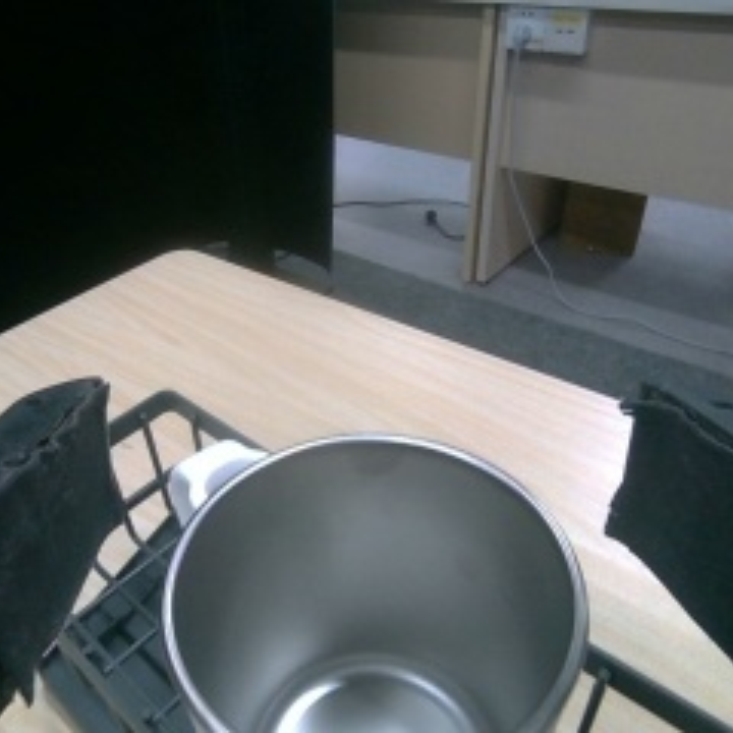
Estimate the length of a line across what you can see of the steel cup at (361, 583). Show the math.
Actual span ≈ 8.5 cm
Edges: (166, 583), (581, 583)
Span in the image = 581 - 166 = 415 px
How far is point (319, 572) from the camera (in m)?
0.182
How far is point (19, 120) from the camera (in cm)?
90.4
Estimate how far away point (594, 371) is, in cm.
147.7
